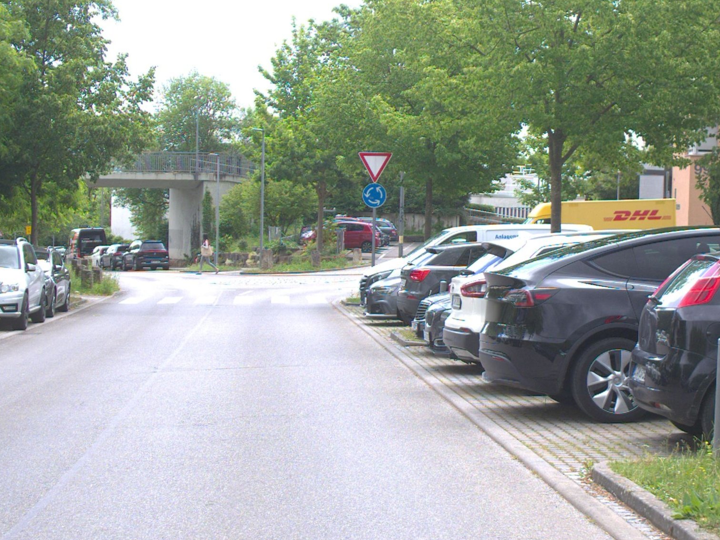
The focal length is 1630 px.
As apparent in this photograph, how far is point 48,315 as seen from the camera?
31.9 m

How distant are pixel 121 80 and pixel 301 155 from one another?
3622 centimetres

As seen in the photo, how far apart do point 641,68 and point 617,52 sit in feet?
4.19

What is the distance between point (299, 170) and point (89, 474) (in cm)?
6242

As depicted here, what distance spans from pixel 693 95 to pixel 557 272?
11.1 m

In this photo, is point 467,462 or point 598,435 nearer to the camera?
point 467,462

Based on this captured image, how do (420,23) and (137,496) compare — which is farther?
(420,23)

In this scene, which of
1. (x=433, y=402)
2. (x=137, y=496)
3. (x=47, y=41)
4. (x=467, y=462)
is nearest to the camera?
(x=137, y=496)

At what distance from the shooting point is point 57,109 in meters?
37.7

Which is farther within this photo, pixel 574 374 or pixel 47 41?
pixel 47 41

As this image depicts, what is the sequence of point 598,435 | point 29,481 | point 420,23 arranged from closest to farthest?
point 29,481
point 598,435
point 420,23

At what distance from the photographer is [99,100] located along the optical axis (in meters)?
39.5

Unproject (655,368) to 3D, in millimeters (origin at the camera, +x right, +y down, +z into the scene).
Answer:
(2100, 696, 11612)

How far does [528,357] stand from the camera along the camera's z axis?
13.6m

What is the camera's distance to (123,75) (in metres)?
40.5

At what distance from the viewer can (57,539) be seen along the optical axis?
28.6 feet

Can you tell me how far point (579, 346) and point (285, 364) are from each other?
795 centimetres

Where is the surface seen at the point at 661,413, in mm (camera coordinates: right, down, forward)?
(2154, 1023, 11703)

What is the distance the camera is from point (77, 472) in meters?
11.2

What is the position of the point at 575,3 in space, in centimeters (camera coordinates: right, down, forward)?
(303, -372, 2301)

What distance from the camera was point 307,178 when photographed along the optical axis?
2889 inches

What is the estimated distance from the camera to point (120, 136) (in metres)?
38.4

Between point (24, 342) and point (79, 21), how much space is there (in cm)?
1547
